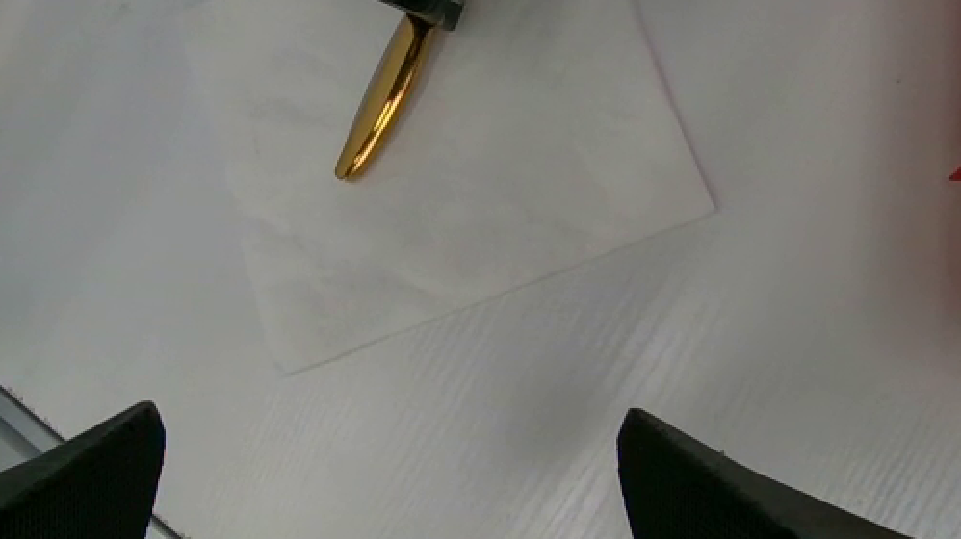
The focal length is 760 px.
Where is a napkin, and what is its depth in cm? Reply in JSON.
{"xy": [538, 154], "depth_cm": 31.2}
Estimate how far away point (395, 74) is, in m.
0.325
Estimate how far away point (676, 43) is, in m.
0.293
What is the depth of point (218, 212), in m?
0.371
